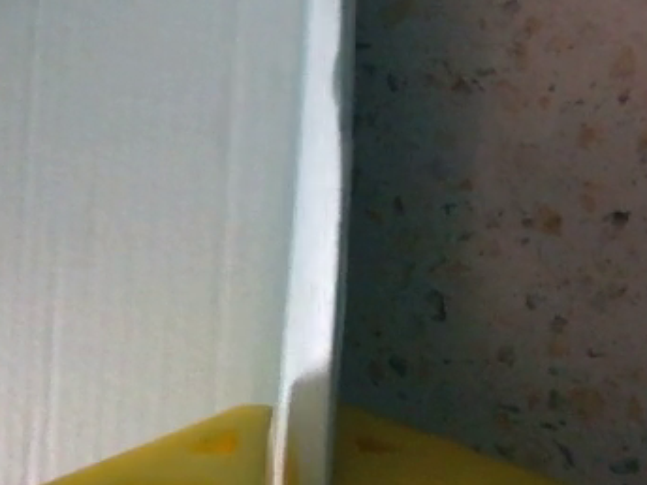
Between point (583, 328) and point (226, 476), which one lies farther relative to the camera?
point (583, 328)

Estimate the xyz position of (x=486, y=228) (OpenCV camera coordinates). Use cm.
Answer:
(2.3, -0.2, 10.5)

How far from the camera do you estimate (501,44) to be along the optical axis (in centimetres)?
10.2

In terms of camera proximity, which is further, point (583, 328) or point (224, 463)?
point (583, 328)

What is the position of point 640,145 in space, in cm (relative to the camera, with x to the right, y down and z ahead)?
(4.1, -1.3, 9.7)

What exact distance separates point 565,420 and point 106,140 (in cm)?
8.1

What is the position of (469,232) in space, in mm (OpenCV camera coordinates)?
(20, -2, 106)

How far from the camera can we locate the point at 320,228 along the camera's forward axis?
108 millimetres

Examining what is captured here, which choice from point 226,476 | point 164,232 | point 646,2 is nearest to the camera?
point 226,476

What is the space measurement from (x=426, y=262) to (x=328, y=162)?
0.066 feet

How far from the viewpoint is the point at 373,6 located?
10.8 cm

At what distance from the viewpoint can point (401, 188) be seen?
10.8 cm

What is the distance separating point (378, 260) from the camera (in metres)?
0.11

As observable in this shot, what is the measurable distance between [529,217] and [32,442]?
9.1cm

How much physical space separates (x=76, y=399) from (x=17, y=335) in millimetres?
16

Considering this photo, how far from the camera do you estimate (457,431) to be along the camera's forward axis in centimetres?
10.8

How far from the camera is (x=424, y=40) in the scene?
106 millimetres

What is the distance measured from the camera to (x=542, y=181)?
0.334 feet

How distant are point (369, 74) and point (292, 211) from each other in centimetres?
2.3

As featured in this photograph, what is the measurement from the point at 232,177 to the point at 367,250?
0.076 ft

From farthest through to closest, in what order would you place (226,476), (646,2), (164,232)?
1. (164,232)
2. (646,2)
3. (226,476)

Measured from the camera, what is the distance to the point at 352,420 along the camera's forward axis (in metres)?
0.09

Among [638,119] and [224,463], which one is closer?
[224,463]
